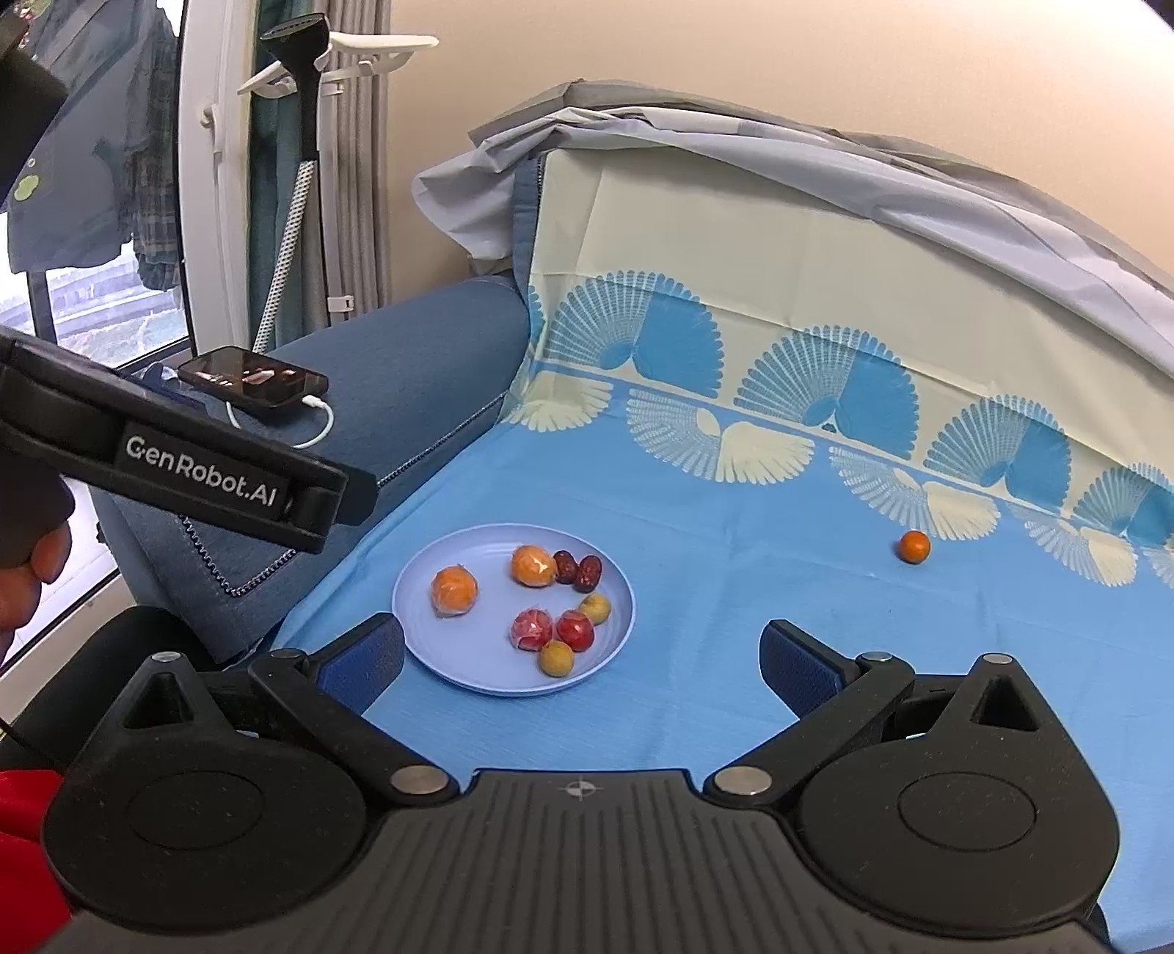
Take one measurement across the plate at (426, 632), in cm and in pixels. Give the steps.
Physical size ≈ 20.1 cm
Edge pixels: (392, 610), (634, 610)
Size in the image = 634 − 392 = 242 px
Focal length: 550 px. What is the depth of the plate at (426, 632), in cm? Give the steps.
Distance = focal length × physical size / size in the image = 550 × 20.1 / 242 = 45.7 cm
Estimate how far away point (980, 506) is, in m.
0.644
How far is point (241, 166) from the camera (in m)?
0.804
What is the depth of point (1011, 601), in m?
0.482
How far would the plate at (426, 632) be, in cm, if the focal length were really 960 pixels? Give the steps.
Distance = focal length × physical size / size in the image = 960 × 20.1 / 242 = 79.7 cm
